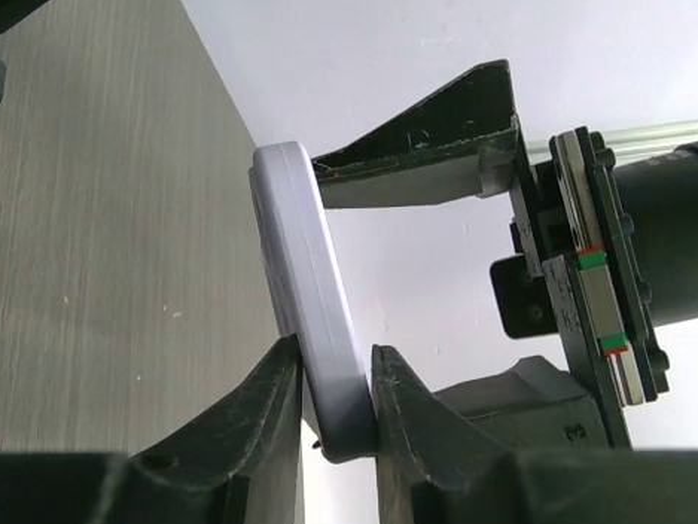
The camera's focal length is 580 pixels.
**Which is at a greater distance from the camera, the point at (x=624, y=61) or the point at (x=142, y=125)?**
I'd go with the point at (x=624, y=61).

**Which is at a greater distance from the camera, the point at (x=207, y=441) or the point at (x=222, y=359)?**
I'd go with the point at (x=222, y=359).

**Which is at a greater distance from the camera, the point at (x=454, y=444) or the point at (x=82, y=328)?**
I'd go with the point at (x=82, y=328).

